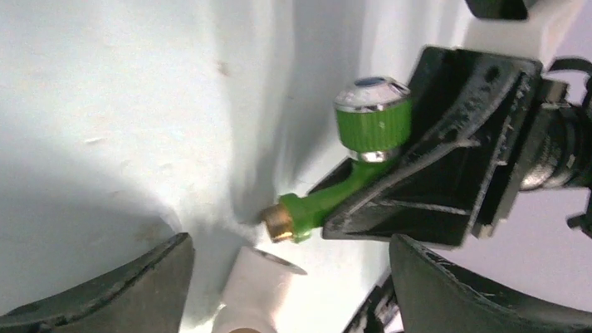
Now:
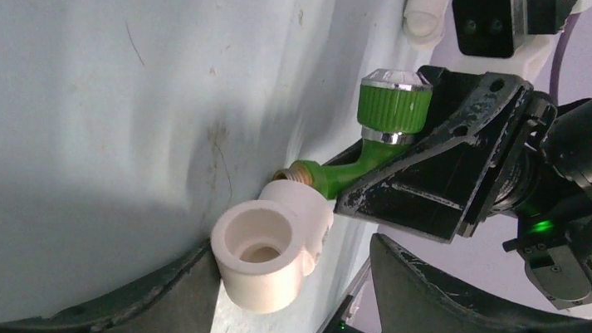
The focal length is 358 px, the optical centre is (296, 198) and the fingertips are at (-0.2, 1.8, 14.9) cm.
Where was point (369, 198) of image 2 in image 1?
[356, 219]
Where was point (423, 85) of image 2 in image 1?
[393, 97]
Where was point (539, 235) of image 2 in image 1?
out of view
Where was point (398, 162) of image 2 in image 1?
[382, 180]
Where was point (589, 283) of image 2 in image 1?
out of view
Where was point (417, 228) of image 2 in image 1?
[418, 239]
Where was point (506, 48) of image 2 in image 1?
[519, 9]
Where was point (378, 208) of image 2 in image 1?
[369, 225]
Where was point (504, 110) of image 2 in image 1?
[502, 104]
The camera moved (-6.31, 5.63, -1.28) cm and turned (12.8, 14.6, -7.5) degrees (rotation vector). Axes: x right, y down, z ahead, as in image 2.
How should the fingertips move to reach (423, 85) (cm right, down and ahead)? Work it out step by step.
Match in image 1: (393, 97)
Lens distortion: small
With the camera's turn undone = (393, 97) rotated by (-12.8, -14.6, 7.5) degrees = (304, 189)
Parallax in x = 304 - 423 = -119 px
Pixels from centre = 304 - 296 = 8 px
Depth = (focal length · move right - pixels from centre · move ahead) / parallax = (358 · (-6.31) - 8 · (-1.28)) / (-119) = (-2258.98 - (-10.24)) / (-119) = -2248.74 / (-119) = 18.9 cm
Right of the camera = (x - centre x) · depth / focal length = (423 - 296) · 18.9 / 358 = 6.7 cm
Down from the camera = (y - centre y) · depth / focal length = (85 - 198) · 18.9 / 358 = -6.0 cm
Offset = (right, down, depth) - fingertips = (6.7, -6.0, 18.9) - (-0.2, 1.8, 14.9) = (6.9, -7.8, 4.0) cm
Between the fingers? no
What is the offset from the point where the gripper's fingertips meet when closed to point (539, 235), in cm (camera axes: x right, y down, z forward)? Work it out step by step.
Match in image 1: out of view, so can't triangulate
Depth ≈ 27.0 cm
Right of the camera ≈ 18.5 cm
Down from the camera ≈ 2.8 cm
Offset = (right, down, depth) - fingertips = (18.5, 2.8, 27.0) - (-0.2, 1.8, 14.9) = (18.7, 1.0, 12.1) cm
Between the fingers? no
